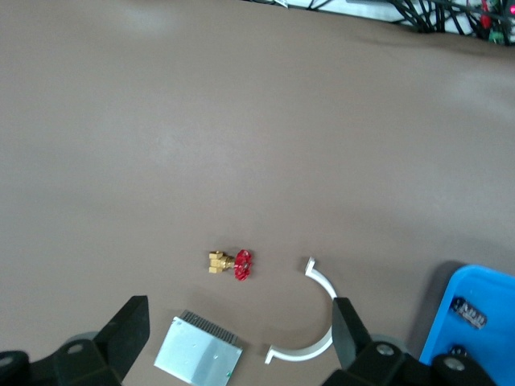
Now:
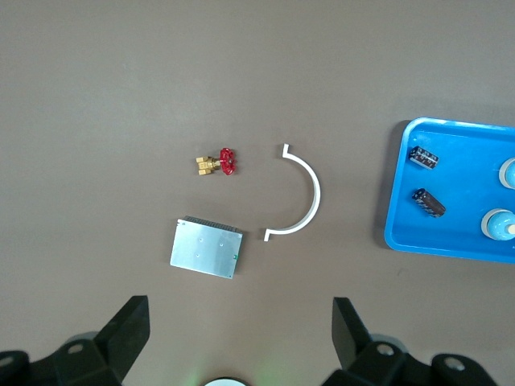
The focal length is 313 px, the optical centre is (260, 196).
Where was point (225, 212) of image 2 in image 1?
[229, 316]
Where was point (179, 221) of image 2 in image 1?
[176, 319]
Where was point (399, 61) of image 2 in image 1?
[458, 194]
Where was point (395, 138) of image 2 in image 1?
[439, 279]
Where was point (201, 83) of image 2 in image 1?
[233, 173]
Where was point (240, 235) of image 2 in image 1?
[239, 350]
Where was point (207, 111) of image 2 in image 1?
[233, 204]
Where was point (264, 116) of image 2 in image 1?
[294, 222]
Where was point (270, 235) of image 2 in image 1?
[273, 358]
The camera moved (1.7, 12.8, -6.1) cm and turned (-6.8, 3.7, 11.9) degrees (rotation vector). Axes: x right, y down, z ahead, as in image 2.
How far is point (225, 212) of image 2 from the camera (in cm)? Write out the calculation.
In image 1: (229, 316)
Lens distortion: small
Without the rotation = (229, 316) rotated by (6.8, -3.7, -11.9) degrees = (231, 282)
Parallax in y = 282 - 212 = 70 px
Pixels from centre = 282 - 196 = 86 px
Depth = (focal length * move down - pixels from centre * move ahead) / parallax = (313 * 12.8 - 86 * (-6.1)) / 70 = (4006.4 - (-524.6)) / 70 = 4531 / 70 = 64.7 cm
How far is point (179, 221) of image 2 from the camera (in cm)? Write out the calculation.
In image 1: (176, 319)
Lens distortion: small
Without the rotation = (176, 319) rotated by (6.8, -3.7, -11.9) degrees = (181, 296)
Parallax in y = 296 - 221 = 75 px
Pixels from centre = 296 - 196 = 100 px
Depth = (focal length * move down - pixels from centre * move ahead) / parallax = (313 * 12.8 - 100 * (-6.1)) / 75 = (4006.4 - (-610)) / 75 = 4616.4 / 75 = 61.6 cm
